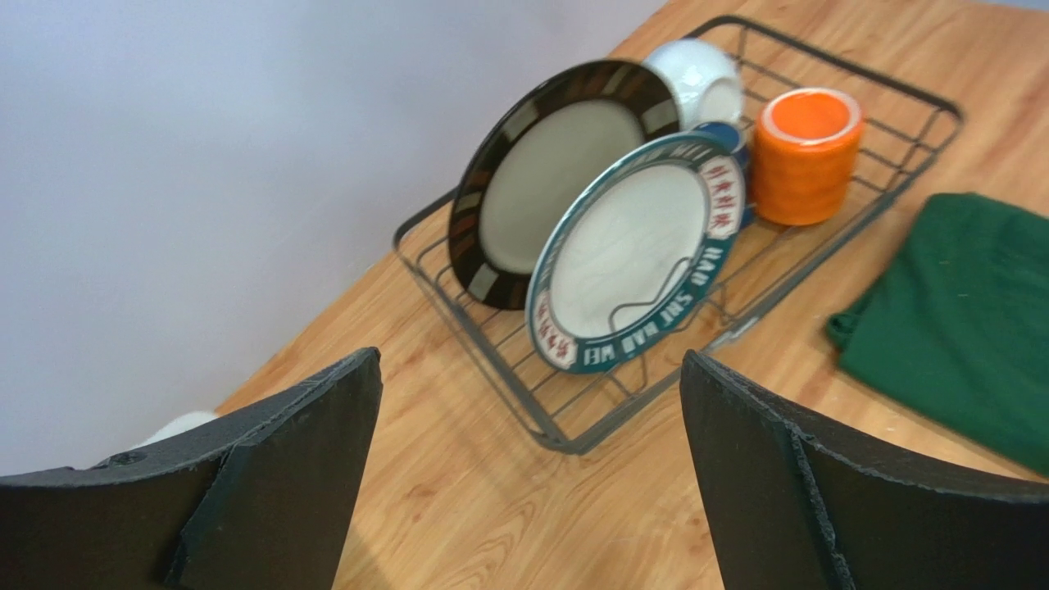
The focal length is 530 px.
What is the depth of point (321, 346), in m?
0.56
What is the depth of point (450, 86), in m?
0.56
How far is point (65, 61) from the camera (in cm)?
34.2
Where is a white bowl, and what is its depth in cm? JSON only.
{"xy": [690, 62], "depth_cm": 48.1}
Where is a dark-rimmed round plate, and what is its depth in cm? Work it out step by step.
Position in the image: (599, 109)
Endpoints: (456, 276), (642, 66)
Span in pixels = sqrt((642 - 456)**2 + (276 - 66)**2) = 281 px
Physical span ~ 20.2 cm
Distance from the camera = focal length * physical span / span in pixels = 530 * 20.2 / 281 = 38.1 cm
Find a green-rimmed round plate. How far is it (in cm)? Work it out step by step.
Position in the image: (635, 252)
Endpoints: (544, 358), (725, 150)
Span in pixels = sqrt((725 - 544)**2 + (358 - 150)**2) = 276 px
Physical span ~ 19.3 cm
Distance from the camera = focal length * physical span / span in pixels = 530 * 19.3 / 276 = 37.1 cm
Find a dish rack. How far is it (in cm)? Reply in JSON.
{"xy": [569, 408], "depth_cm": 45.9}
